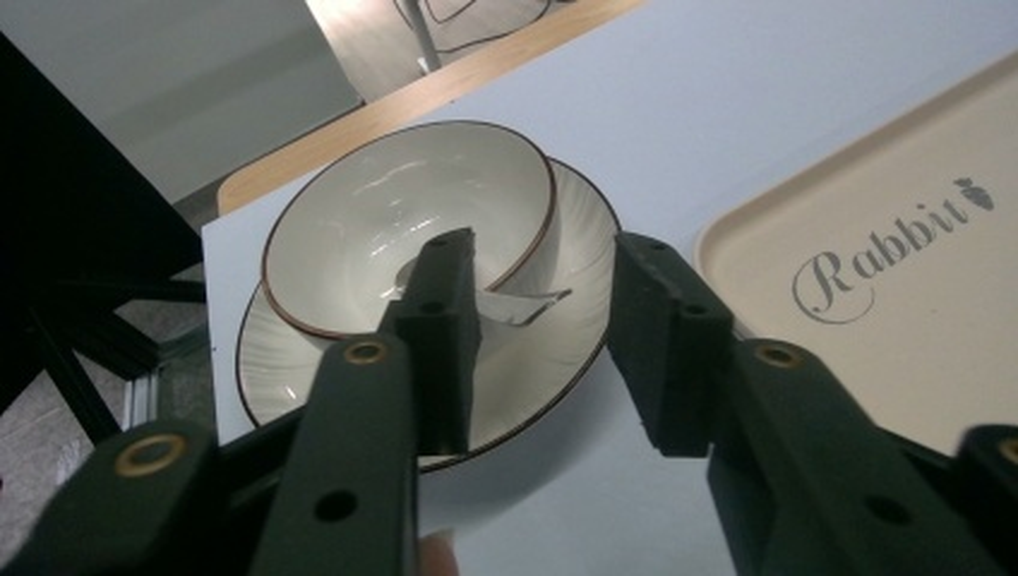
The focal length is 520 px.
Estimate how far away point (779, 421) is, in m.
0.062
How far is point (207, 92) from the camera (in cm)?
139.4
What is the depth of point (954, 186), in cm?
22.4
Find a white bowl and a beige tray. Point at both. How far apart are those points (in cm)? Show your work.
White bowl: pixel (447, 176), depth ≈ 22.9 cm
Beige tray: pixel (899, 212), depth ≈ 22.3 cm
Difference across the image ≈ 19.7 cm
Depth difference = 22.9 − 22.3 = 0.6 cm
Distance = √(difference across the image² + depth difference²) = √(19.7² + 0.6²) = 19.7 cm
